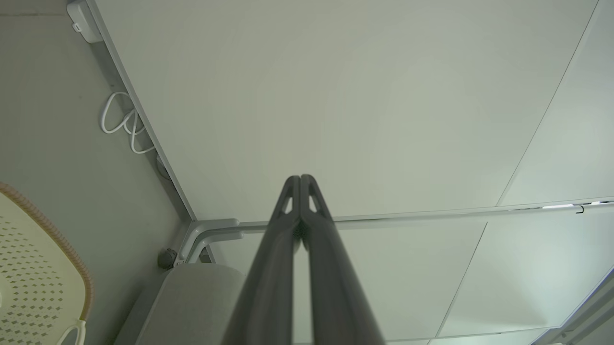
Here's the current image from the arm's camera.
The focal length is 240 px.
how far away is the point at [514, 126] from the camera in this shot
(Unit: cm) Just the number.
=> 69.8
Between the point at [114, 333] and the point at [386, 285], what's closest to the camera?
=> point at [114, 333]
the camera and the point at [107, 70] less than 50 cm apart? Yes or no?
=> no
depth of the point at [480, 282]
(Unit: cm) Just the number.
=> 115.3
